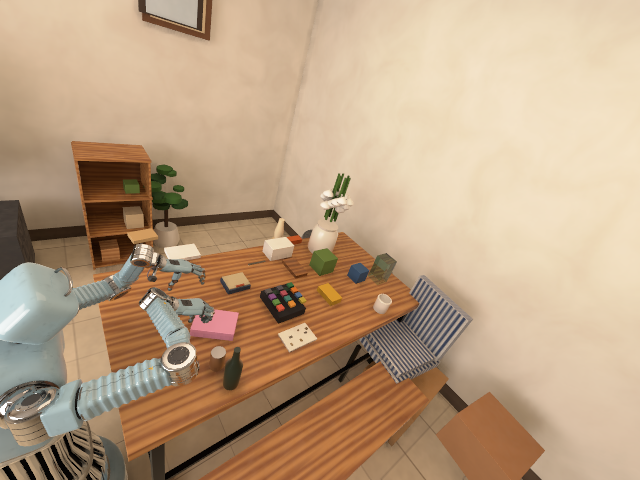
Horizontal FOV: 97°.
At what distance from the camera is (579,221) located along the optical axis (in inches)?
62.35

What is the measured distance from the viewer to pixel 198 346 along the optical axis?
4.335 ft

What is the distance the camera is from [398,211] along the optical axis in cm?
247.0

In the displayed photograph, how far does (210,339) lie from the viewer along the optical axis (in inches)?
53.85

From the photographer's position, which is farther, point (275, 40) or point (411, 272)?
point (275, 40)

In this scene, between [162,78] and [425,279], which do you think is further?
[162,78]

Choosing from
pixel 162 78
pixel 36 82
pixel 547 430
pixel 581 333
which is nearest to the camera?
pixel 581 333

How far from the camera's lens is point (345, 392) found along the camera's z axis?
1626mm

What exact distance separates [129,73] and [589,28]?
3.045 metres

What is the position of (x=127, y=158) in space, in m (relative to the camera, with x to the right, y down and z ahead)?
(-1.467, -0.621, 2.168)

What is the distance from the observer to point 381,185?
256.8cm

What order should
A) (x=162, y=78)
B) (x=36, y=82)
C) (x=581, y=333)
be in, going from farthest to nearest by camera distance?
(x=162, y=78)
(x=36, y=82)
(x=581, y=333)

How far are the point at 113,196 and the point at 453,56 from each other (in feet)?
9.023

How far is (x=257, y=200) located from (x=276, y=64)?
1588 millimetres

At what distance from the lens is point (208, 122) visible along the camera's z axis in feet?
9.404

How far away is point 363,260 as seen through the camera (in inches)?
92.19

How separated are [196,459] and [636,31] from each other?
2936mm

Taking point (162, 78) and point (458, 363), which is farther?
point (162, 78)

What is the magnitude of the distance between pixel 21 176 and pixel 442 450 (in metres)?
3.807

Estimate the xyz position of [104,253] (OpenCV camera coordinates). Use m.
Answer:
(-1.885, 0.118, 2.488)

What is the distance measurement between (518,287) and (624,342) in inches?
20.77

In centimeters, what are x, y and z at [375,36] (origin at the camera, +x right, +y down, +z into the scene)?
(46.9, -171.8, 240.2)

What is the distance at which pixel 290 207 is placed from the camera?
12.187ft
